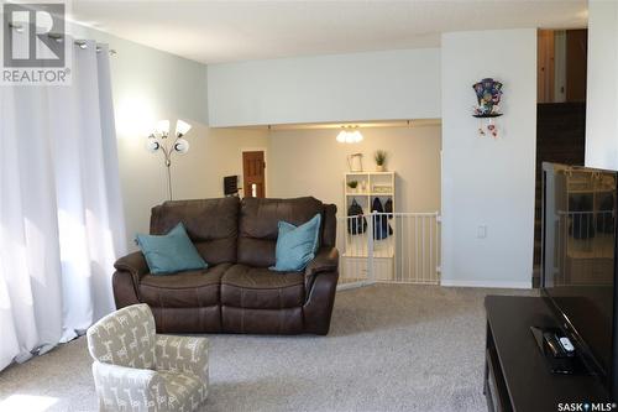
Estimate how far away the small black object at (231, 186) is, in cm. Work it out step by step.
Opposite edges: (230, 175), (230, 195)
Actual span ≈ 28.1 cm
Span in pixels = 195 - 175 = 20 px
Focal length ≈ 530 px
Distance from the camera = focal length × actual span / span in pixels = 530 × 28.1 / 20 = 744.6 cm
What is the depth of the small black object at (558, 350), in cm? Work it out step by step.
Opposite edges: (531, 327), (586, 370)
Actual span ≈ 29.9 cm
Span in pixels = √((586 - 531)² + (370 - 327)²) = 70 px
Distance from the camera = focal length × actual span / span in pixels = 530 × 29.9 / 70 = 226.4 cm
